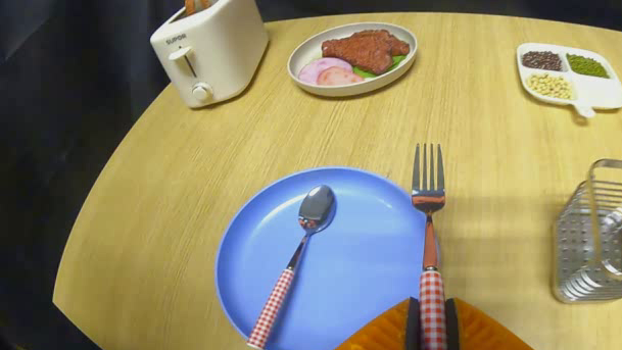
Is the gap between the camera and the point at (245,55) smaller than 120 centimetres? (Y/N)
Y
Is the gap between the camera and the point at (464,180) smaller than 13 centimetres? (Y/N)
N
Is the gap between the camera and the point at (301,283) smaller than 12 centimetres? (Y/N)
N
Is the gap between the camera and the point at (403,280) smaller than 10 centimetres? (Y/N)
N
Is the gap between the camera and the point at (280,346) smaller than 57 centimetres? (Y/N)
Y
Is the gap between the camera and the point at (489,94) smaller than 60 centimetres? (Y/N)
Y
